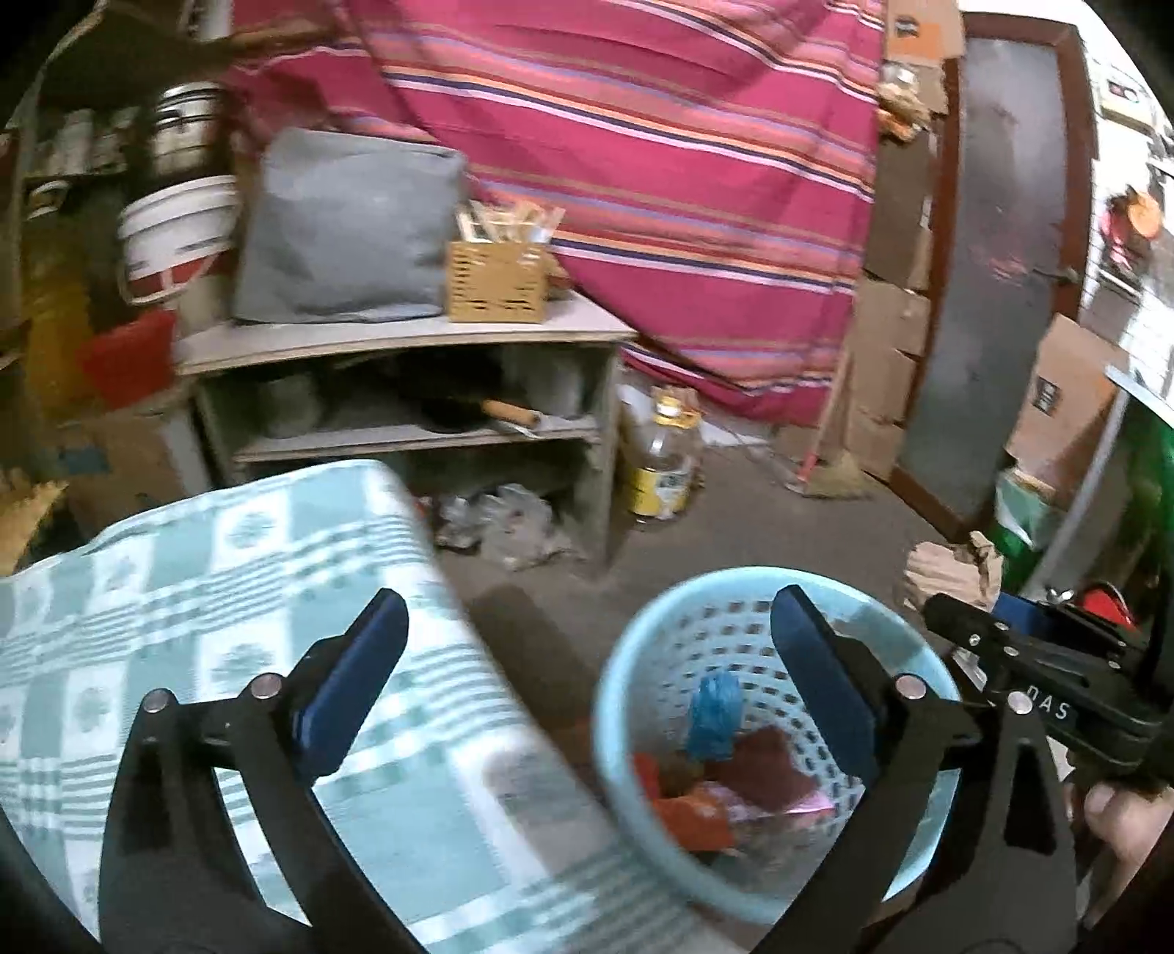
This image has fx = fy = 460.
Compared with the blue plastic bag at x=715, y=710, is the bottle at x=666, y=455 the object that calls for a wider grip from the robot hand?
yes
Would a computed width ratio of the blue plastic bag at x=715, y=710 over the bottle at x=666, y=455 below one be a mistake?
no
